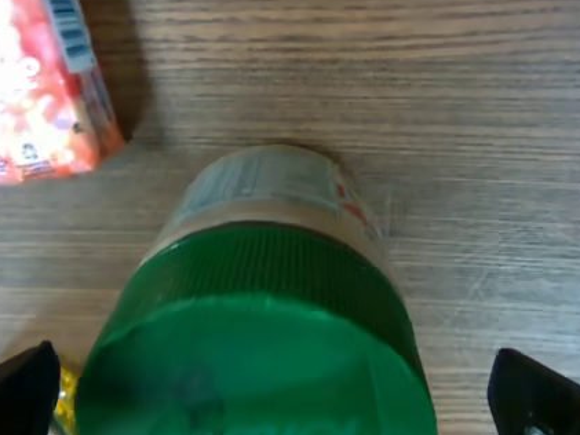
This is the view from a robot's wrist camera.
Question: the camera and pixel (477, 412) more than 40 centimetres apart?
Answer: No.

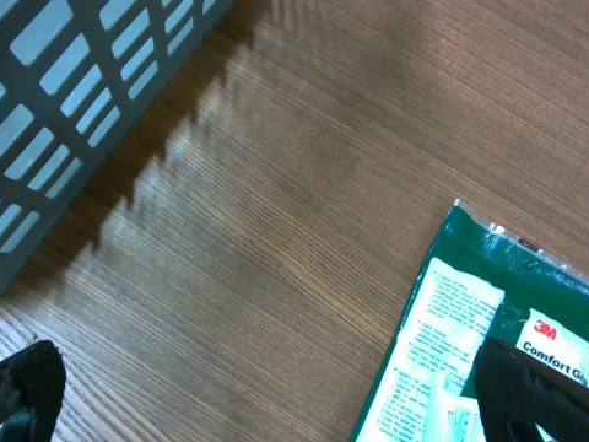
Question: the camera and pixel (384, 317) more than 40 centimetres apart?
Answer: No.

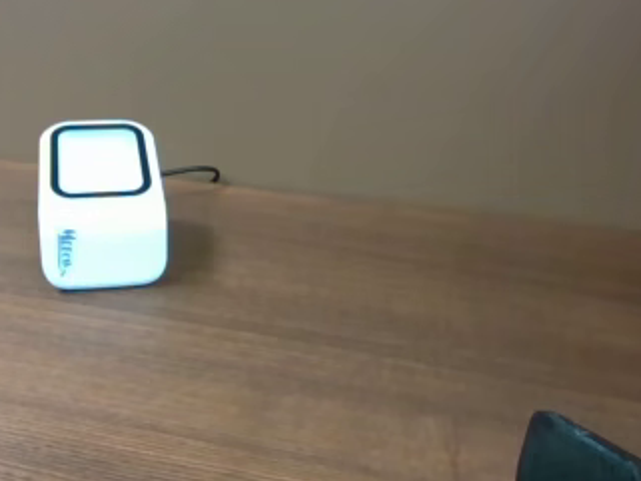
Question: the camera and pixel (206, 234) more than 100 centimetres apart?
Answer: No.

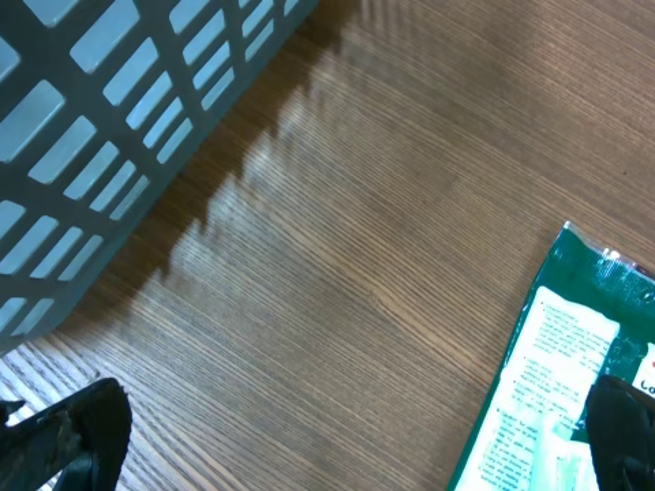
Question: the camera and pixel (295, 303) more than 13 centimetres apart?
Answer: Yes.

